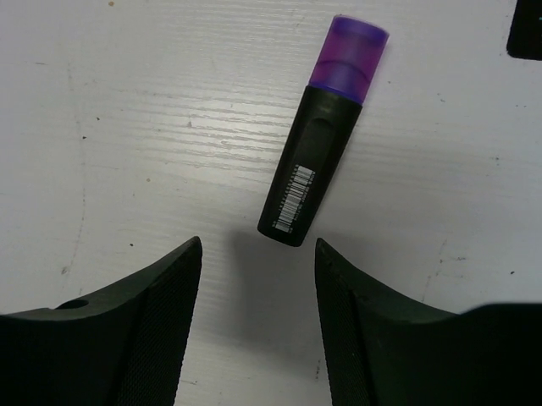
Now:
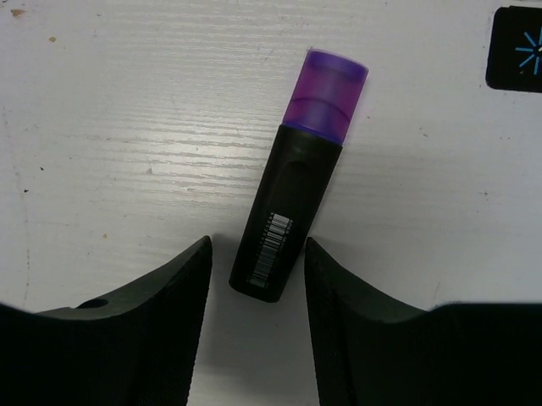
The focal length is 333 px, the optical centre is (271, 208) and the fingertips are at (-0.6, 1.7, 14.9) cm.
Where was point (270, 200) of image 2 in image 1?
[296, 153]
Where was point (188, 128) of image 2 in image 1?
[225, 86]
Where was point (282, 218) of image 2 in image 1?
[306, 170]
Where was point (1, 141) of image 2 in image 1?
[65, 94]
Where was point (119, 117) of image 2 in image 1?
[165, 75]
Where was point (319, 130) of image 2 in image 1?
[341, 90]
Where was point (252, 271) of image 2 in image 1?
[278, 217]
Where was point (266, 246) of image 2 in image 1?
[290, 195]
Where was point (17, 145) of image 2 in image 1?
[78, 97]
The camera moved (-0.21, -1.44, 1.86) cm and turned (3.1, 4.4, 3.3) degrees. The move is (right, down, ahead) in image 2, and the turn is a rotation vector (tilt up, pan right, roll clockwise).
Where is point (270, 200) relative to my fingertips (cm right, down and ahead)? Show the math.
In image 1: (296, 153)
Lens distortion: small
Corrected for the turn = (296, 153) rotated by (-3.1, -4.4, -3.3) degrees = (268, 171)
Disparity in y = 171 - 200 = -29 px
Pixels from centre = 171 - 208 = -37 px
Depth = (focal length * move down - pixels from centre * move ahead) / disparity = (333 * (-1.44) - (-37) * 1.86) / (-29) = (-479.52 - (-68.82)) / (-29) = -410.7 / (-29) = 14.2 cm
Right of the camera = (x - centre x) * depth / focal length = (270 - 271) * 14.2 / 333 = 0.0 cm
Down from the camera = (y - centre y) * depth / focal length = (200 - 208) * 14.2 / 333 = -0.3 cm
Offset = (right, down, depth) - fingertips = (0.0, -0.3, 14.2) - (-0.6, 1.7, 14.9) = (0.6, -2.0, -0.7) cm
Between the fingers? no
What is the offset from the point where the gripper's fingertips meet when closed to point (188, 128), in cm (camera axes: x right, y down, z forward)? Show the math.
In image 1: (225, 86)
Lens distortion: small
Corrected for the turn = (225, 86) rotated by (-3.1, -4.4, -3.3) degrees = (193, 108)
Disparity in y = 108 - 128 = -20 px
Pixels from centre = 108 - 208 = -100 px
Depth = (focal length * move down - pixels from centre * move ahead) / disparity = (333 * (-1.44) - (-100) * 1.86) / (-20) = (-479.52 - (-186)) / (-20) = -293.52 / (-20) = 14.7 cm
Right of the camera = (x - centre x) * depth / focal length = (188 - 271) * 14.7 / 333 = -3.7 cm
Down from the camera = (y - centre y) * depth / focal length = (128 - 208) * 14.7 / 333 = -3.5 cm
Offset = (right, down, depth) - fingertips = (-3.7, -3.5, 14.7) - (-0.6, 1.7, 14.9) = (-3.1, -5.2, -0.2) cm
Between the fingers? no
